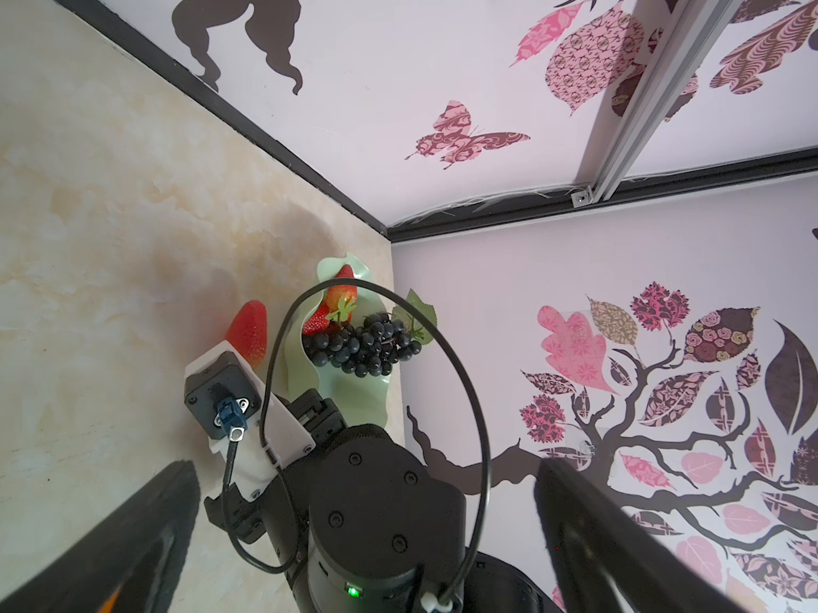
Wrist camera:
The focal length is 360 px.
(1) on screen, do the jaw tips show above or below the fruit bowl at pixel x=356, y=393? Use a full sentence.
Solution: The jaw tips appear below the fruit bowl at pixel x=356, y=393 in the photo.
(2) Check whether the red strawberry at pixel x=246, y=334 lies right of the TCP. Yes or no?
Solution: no
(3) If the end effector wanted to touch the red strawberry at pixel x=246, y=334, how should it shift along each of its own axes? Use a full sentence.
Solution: Using the gripper's own axes, the move from the fingertips to the red strawberry at pixel x=246, y=334 is 9.7 centimetres to the left, 9.1 centimetres down and 19.4 centimetres forward.
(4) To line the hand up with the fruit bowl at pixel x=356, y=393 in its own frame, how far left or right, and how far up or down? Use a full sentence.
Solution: The in-plane displacement from the gripper axis to the fruit bowl at pixel x=356, y=393 amounts to 0.5 centimetres to the left and 26.0 centimetres down.
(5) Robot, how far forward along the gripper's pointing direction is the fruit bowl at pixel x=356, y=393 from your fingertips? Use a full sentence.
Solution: The forward distance from the fingertips along the gripper's axis to the fruit bowl at pixel x=356, y=393 is 30.4 centimetres.
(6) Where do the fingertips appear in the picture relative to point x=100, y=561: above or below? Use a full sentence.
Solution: In the picture, the fingertips are above point x=100, y=561.
